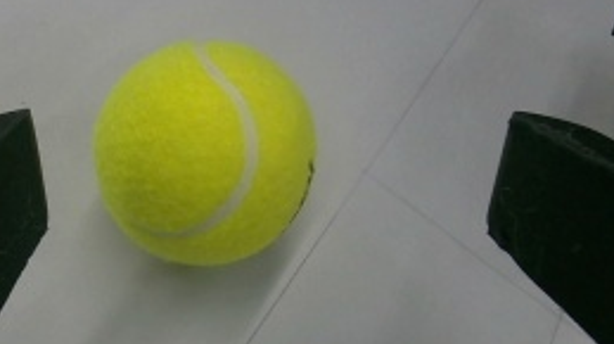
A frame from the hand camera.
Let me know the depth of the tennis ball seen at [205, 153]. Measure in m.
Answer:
roughly 0.125 meters
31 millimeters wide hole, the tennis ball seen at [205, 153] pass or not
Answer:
no
